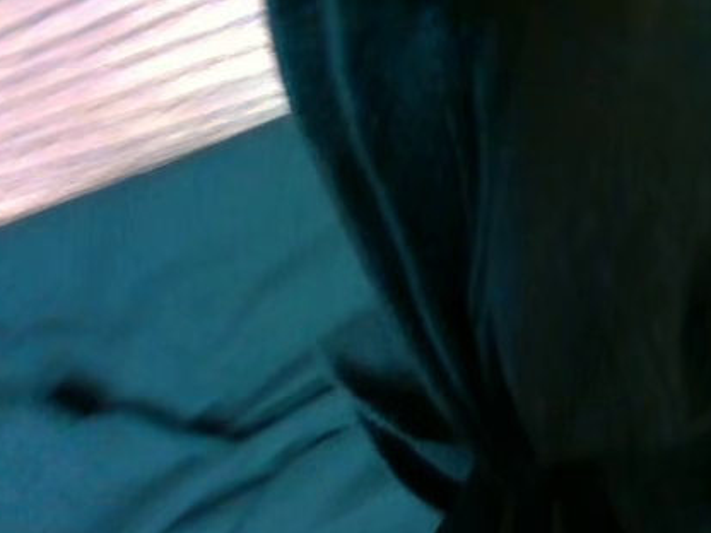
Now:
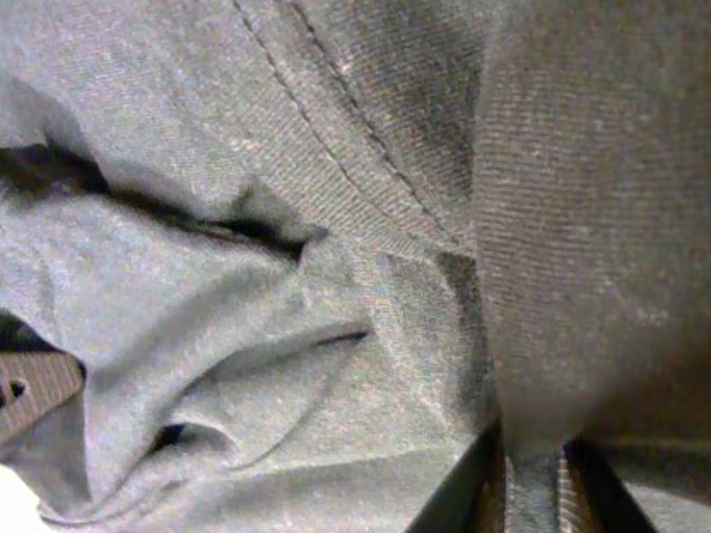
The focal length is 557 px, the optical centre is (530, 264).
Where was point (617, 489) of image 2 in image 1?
on the gripper
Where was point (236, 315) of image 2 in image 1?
[185, 476]
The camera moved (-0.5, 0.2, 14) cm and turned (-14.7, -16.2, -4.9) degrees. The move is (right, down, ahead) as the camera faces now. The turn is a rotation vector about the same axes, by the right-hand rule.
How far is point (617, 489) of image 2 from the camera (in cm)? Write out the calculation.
Same point in image 1: it moves with the camera, so can't triangulate
Depth by eye: about 7.2 cm
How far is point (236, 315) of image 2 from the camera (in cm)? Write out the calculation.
Same point in image 1: (185, 476)
Lens distortion: small
With the camera's turn undone = (185, 476) rotated by (14.7, 16.2, 4.9) degrees = (378, 290)
Parallax in x = 378 - 236 = 142 px
Pixels from centre = 378 - 530 = -152 px
Depth = (focal length * move right - pixels from centre * move ahead) / parallax = (557 * (-0.5) - (-152) * 14) / 142 = (-278.5 - (-2128)) / 142 = 1849.5 / 142 = 13.0 cm
